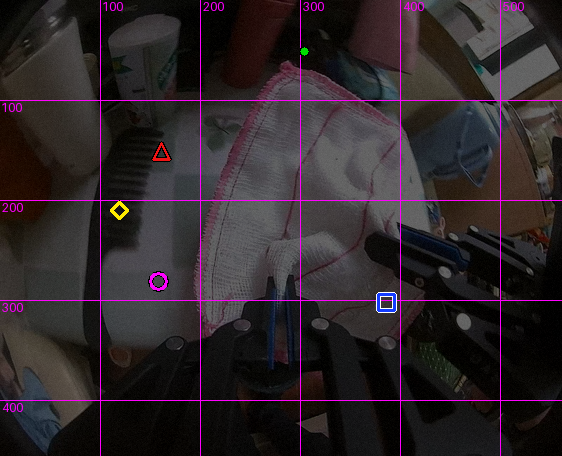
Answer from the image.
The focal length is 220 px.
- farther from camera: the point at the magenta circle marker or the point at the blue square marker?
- The farther one is the point at the magenta circle marker.
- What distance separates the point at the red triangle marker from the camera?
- About 0.192 m from the camera.
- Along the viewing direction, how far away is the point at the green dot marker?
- I'd say 0.250 m.
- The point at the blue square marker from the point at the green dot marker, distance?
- Approximately 0.350 m.
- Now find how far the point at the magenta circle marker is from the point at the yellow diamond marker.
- It's about 0.078 m.
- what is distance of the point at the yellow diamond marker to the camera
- About 0.166 m from the camera.
